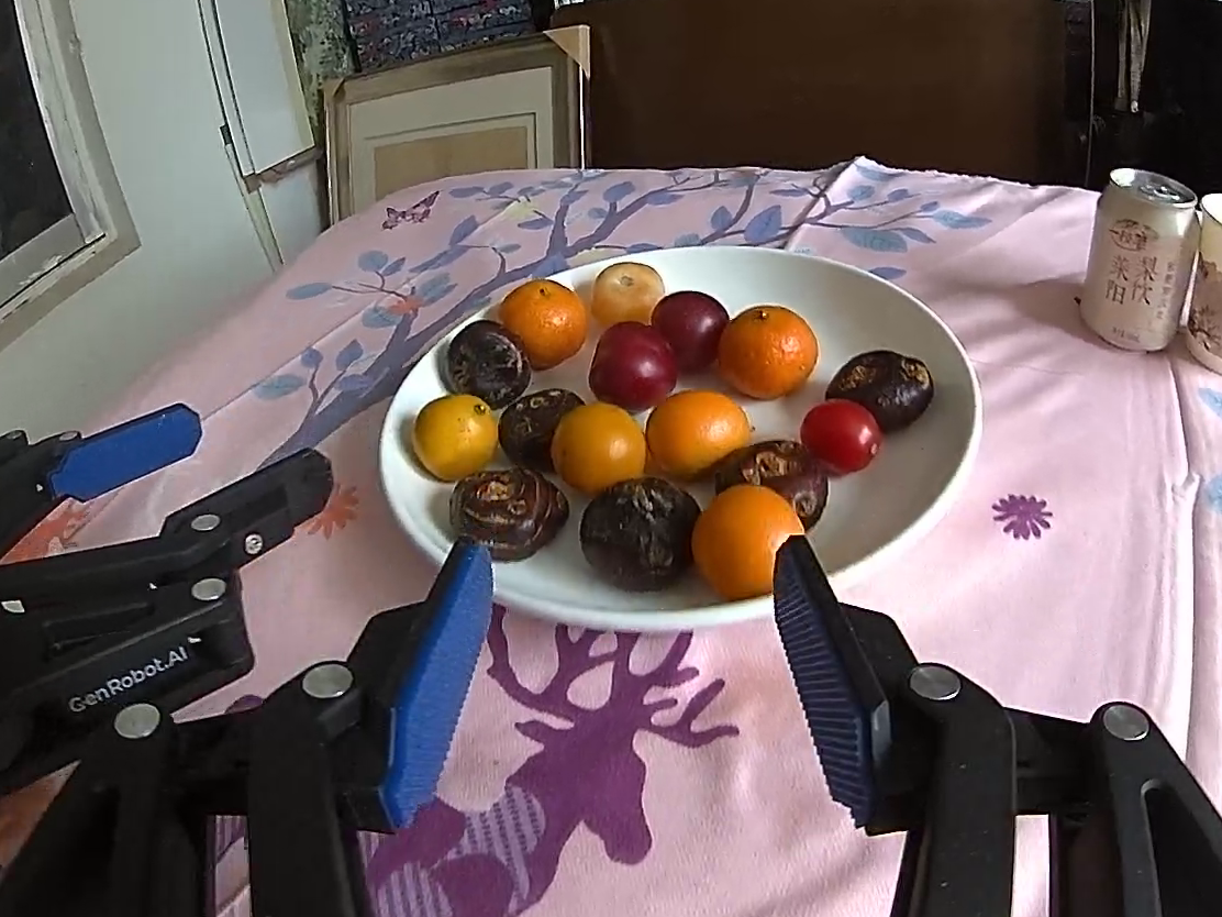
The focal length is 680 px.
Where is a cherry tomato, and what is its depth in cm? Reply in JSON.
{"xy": [840, 433], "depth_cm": 25.2}
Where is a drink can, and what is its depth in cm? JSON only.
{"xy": [1136, 261], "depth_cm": 27.9}
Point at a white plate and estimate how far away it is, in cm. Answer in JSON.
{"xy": [944, 357], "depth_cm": 27.8}
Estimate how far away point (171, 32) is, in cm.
99.0
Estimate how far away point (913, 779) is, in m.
0.066
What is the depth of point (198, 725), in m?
0.069
